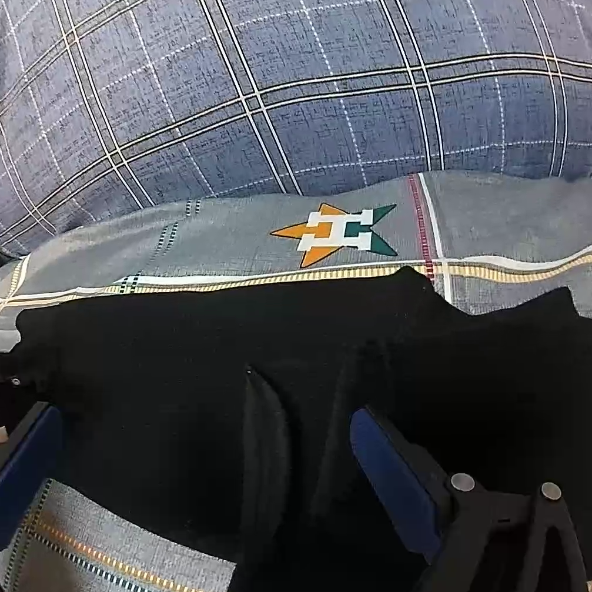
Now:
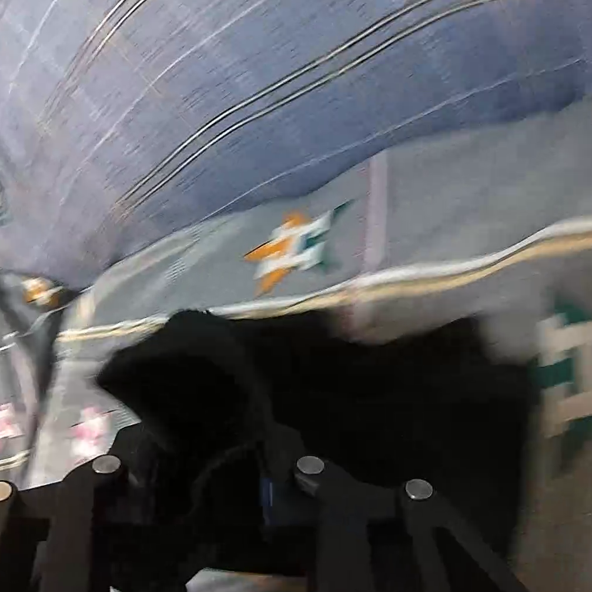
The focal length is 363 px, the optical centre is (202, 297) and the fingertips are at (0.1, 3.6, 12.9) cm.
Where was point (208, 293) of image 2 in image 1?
[225, 261]
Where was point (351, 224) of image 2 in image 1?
[399, 222]
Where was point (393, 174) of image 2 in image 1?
[441, 189]
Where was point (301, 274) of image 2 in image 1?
[353, 255]
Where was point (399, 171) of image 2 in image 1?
[445, 188]
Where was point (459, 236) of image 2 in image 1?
[518, 243]
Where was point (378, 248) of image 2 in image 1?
[440, 242]
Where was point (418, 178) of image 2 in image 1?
[463, 197]
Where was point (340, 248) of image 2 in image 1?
[390, 240]
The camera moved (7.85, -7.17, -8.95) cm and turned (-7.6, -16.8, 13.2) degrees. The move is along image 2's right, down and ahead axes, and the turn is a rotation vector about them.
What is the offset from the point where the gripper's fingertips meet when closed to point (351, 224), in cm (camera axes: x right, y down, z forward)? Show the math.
In image 1: (399, 222)
Lens distortion: too large to triangulate
Depth: about 27.2 cm
Right of the camera: about 12.1 cm
Down from the camera: about -6.0 cm
Offset = (right, down, depth) - fingertips = (12.1, -6.0, 27.2) - (0.1, 3.6, 12.9) = (12.0, -9.6, 14.3) cm
Between the fingers? no
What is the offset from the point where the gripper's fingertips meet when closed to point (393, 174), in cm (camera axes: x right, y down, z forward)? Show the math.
In image 1: (441, 189)
Lens distortion: too large to triangulate
Depth: about 26.2 cm
Right of the camera: about 16.1 cm
Down from the camera: about -10.4 cm
Offset = (right, down, depth) - fingertips = (16.1, -10.4, 26.2) - (0.1, 3.6, 12.9) = (16.0, -14.0, 13.3) cm
Between the fingers? no
